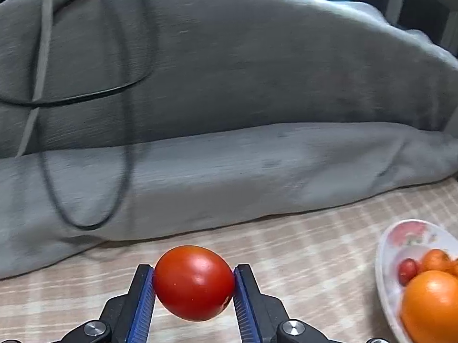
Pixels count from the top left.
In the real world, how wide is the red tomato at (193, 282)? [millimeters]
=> About 32 millimeters.
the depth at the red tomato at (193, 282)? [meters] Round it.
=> About 0.10 meters.
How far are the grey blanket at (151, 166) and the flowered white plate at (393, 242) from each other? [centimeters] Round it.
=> About 24 centimeters.
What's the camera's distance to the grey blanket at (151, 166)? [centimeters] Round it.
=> About 22 centimeters.
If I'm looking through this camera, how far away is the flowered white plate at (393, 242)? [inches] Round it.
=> About 9 inches.
